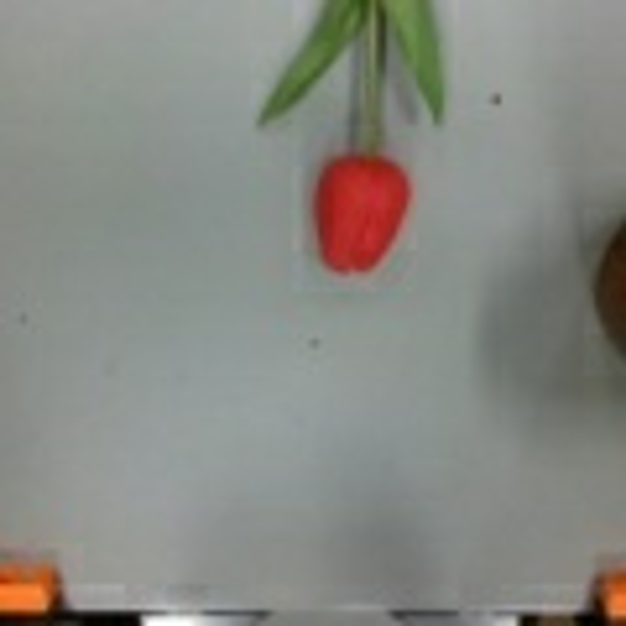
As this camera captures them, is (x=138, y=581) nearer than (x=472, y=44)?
No

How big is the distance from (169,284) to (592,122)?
0.179 metres

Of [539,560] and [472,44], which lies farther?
[539,560]

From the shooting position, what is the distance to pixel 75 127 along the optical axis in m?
0.306

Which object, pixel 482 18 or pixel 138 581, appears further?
pixel 138 581

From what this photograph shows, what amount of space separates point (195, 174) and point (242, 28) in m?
0.057

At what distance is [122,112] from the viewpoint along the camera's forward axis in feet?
0.994

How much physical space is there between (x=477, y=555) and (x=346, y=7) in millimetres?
253

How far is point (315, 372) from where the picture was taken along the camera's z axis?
13.62 inches

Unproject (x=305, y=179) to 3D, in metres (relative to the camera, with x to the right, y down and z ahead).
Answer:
(-0.013, -0.063, 0.313)

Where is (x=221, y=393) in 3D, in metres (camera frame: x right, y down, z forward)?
(-0.052, 0.025, 0.350)

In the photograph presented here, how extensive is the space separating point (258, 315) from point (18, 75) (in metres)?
0.127

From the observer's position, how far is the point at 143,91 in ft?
0.984

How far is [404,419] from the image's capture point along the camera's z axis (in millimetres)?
355

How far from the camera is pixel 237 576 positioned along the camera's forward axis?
39.0 centimetres

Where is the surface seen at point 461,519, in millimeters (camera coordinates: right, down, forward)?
(59, 86, 376)

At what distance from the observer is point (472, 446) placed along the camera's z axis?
1.183 ft

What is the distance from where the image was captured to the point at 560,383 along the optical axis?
348 millimetres

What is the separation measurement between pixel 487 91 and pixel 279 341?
0.431 feet

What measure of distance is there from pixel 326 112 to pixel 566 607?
0.267 m

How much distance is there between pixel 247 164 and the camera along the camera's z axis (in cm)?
31.0
